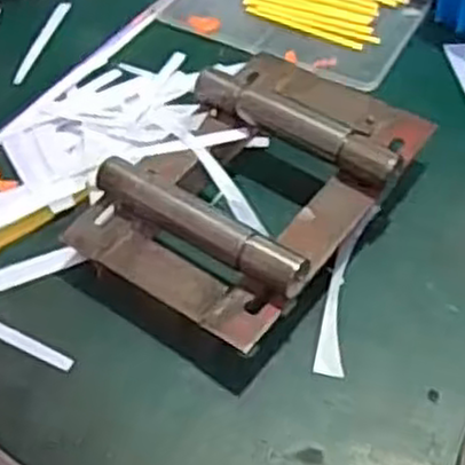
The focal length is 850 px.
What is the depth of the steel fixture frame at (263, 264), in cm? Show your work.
Opposite edges: (330, 80), (159, 304)
True size ≈ 16.5 cm
Apparent size = sqrt((330 - 159)^2 + (304 - 80)^2) = 282 px
Depth = focal length * true size / apparent size = 850 * 16.5 / 282 = 49.7 cm
